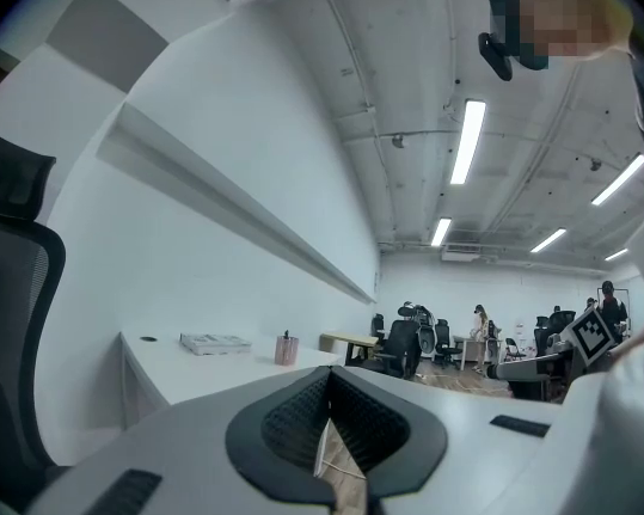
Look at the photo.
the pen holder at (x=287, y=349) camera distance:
60 cm
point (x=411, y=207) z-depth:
363 cm
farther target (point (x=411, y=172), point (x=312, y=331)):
Point (x=411, y=172)
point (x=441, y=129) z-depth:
182 cm
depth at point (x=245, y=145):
83 cm
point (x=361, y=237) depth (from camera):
316 cm
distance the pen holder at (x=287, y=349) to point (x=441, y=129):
287 cm
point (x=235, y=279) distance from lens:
99 cm
